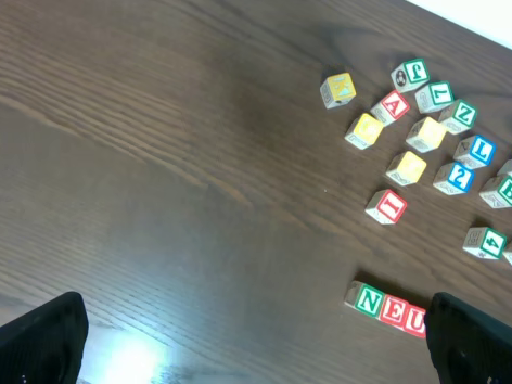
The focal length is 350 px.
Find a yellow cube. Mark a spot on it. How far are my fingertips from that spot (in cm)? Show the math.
Where the fingertips would meet: at (249, 313), depth ~ 9.5 cm
Yellow cube: at (406, 168), depth ~ 42.4 cm
Ahead = object depth - fingertip depth = 42.4 - 9.5 = 32.9 cm
Right of the fingertips ~ 18.6 cm
Down from the fingertips ~ -5.8 cm
Total distance = sqrt(ahead**2 + right**2 + down**2) = sqrt(32.9**2 + 18.6**2 + (-5.8)**2) = 38.2 cm
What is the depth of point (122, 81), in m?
0.424
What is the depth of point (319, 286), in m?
0.423
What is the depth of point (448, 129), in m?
0.467
